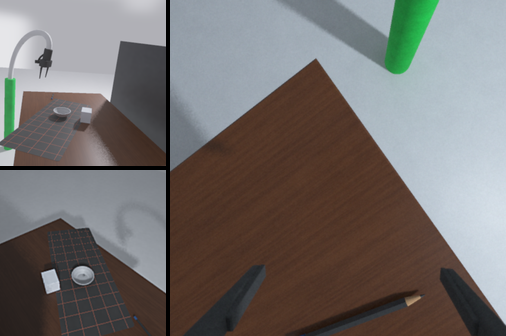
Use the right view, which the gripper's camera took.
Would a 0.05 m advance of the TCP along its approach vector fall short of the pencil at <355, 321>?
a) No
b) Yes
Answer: b) Yes
